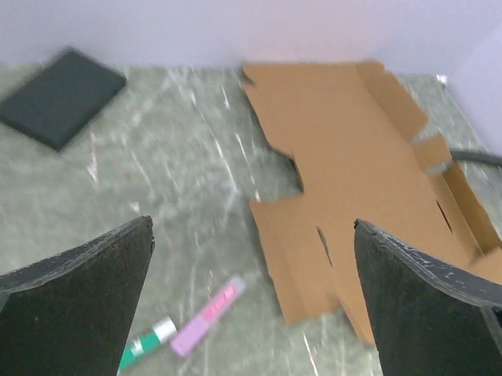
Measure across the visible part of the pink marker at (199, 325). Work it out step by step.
Physical span ≈ 11.5 cm
Edges: (175, 352), (241, 279)
Apparent span = √((241 − 175)² + (352 − 279)²) = 98 px
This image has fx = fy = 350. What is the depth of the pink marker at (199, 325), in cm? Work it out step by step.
Distance = focal length × physical span / apparent span = 350 × 11.5 / 98 = 41.1 cm
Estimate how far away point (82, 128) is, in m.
0.497
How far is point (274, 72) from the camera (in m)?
0.693
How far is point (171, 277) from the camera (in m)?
0.440
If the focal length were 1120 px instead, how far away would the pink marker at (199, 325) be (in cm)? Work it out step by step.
Distance = focal length × physical span / apparent span = 1120 × 11.5 / 98 = 131.4 cm
